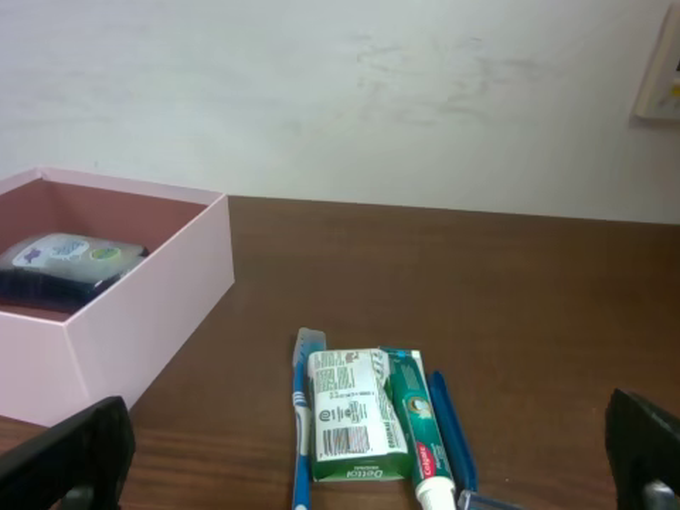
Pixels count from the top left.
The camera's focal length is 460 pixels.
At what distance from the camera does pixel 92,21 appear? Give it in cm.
The camera is 52.9 centimeters from pixel 92,21.

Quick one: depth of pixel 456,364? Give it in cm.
About 35.8 centimeters from the camera.

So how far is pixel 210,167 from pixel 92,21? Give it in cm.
Close to 20.6 centimeters.

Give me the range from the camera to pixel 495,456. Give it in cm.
Somewhere near 28.4 centimeters.

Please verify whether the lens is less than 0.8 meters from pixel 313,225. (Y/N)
Y.

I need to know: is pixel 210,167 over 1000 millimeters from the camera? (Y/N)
N.

